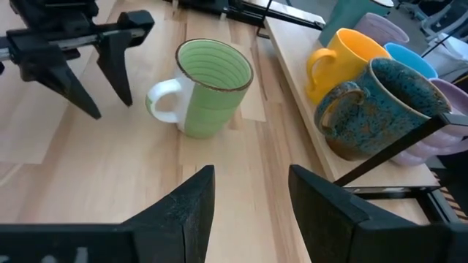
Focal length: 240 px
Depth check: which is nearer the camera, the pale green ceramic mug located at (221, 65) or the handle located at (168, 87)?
handle
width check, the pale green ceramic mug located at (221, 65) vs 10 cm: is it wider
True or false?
false
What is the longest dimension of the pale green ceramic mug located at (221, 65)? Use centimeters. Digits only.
11.4
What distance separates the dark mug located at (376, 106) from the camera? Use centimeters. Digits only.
24.6
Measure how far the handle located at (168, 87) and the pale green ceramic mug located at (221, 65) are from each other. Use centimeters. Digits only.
8.2
